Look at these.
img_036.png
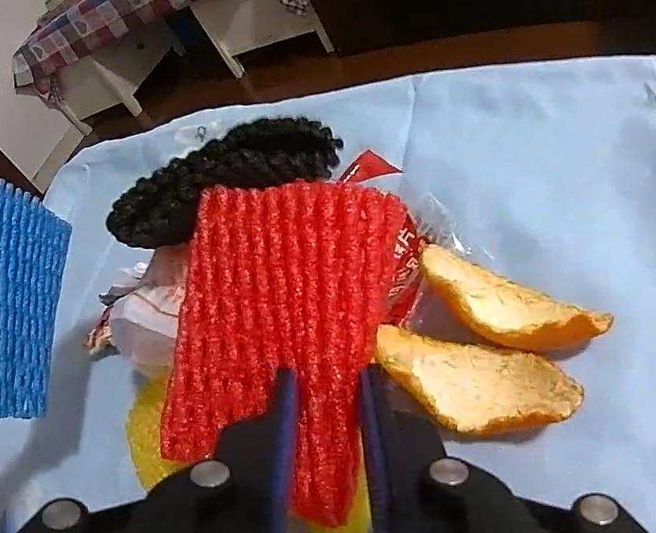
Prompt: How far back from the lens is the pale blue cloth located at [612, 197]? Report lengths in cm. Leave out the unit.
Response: 17.3

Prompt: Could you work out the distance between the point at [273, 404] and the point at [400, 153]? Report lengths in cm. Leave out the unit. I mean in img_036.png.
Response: 16.4

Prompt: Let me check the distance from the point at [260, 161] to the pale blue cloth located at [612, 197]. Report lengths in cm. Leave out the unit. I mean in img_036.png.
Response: 13.9

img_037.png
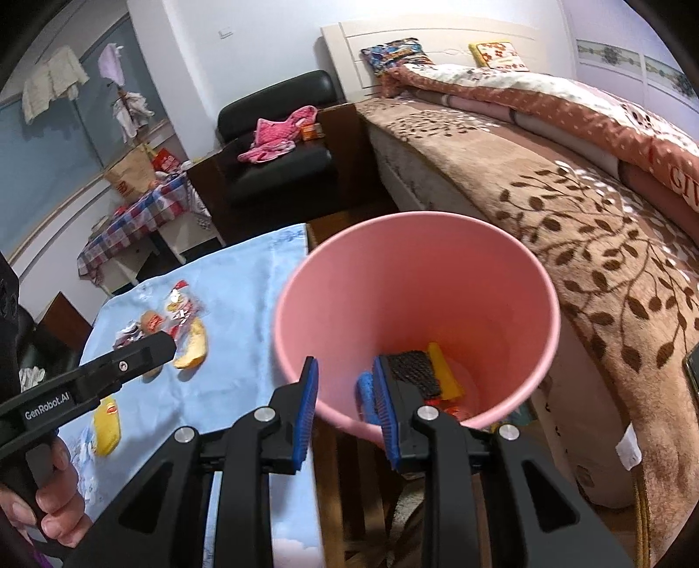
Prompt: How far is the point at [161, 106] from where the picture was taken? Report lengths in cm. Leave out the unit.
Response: 124.4

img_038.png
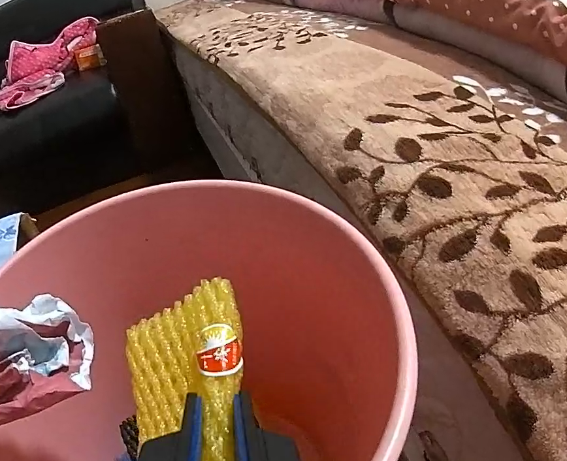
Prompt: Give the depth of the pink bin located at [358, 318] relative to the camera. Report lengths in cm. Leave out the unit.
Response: 18.7

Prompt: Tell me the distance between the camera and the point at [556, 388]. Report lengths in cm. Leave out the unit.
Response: 14.4

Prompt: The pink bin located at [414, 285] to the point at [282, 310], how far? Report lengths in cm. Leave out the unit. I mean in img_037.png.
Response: 16.3

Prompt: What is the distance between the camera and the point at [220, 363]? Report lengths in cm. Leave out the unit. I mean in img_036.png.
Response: 13.0

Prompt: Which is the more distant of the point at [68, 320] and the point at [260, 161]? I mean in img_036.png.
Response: point at [68, 320]

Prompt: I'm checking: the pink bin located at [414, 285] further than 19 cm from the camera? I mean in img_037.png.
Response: yes

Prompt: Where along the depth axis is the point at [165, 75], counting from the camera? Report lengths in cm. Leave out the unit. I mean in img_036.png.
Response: 194.4

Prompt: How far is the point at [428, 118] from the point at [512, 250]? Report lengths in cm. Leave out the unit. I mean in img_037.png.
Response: 67.6

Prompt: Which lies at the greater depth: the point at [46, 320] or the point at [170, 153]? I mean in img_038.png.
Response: point at [170, 153]

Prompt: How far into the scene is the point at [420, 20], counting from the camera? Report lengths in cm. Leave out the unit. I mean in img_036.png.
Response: 115.1

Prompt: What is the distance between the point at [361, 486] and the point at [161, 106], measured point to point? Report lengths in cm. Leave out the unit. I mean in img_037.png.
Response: 240.8

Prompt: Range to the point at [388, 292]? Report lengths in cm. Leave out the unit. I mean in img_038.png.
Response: 15.6

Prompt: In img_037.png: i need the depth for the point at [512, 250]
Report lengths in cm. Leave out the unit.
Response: 20.8

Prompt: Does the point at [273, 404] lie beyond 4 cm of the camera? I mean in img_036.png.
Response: yes

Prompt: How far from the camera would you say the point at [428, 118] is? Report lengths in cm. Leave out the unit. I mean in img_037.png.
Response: 65.5

